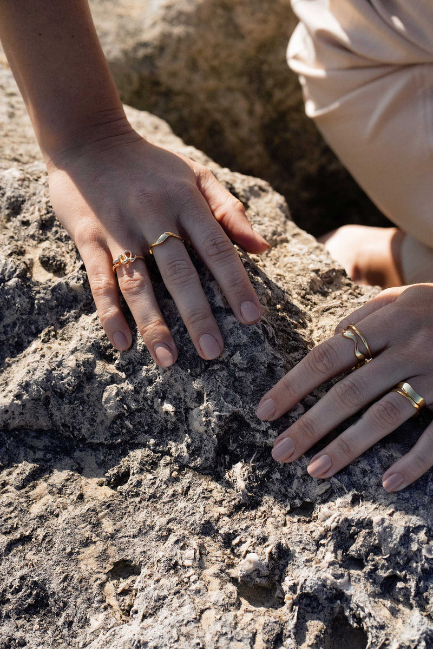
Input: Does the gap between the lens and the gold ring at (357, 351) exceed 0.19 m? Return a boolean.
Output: true
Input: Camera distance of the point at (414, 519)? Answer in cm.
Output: 30.1 cm
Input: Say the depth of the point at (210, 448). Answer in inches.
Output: 13.1 in
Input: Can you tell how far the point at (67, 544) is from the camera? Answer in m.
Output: 0.321 m
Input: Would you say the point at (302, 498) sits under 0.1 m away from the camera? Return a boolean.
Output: false
